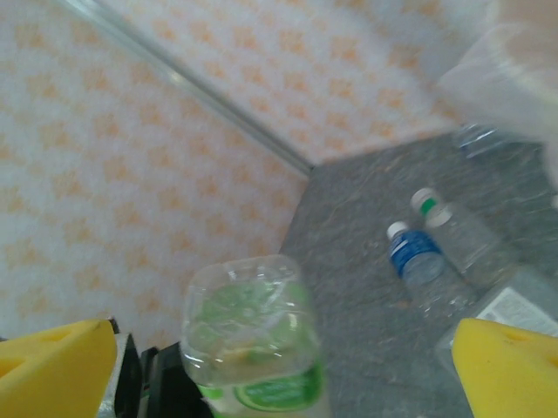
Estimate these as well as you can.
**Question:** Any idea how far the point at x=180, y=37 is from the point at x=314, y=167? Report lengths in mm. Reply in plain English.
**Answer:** The straight-line distance between the point at x=180, y=37 and the point at x=314, y=167 is 434 mm.

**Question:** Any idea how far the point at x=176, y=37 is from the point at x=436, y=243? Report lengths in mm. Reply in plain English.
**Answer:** The straight-line distance between the point at x=176, y=37 and the point at x=436, y=243 is 620 mm.

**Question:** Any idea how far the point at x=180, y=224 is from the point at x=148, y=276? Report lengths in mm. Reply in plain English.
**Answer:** The straight-line distance between the point at x=180, y=224 and the point at x=148, y=276 is 130 mm.

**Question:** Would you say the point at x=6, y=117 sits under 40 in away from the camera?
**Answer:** yes

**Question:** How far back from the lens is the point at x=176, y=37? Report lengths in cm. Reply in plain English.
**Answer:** The camera sees the point at x=176, y=37 at a depth of 68.7 cm.

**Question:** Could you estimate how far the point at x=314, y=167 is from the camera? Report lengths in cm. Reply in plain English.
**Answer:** The point at x=314, y=167 has a depth from the camera of 90.0 cm.

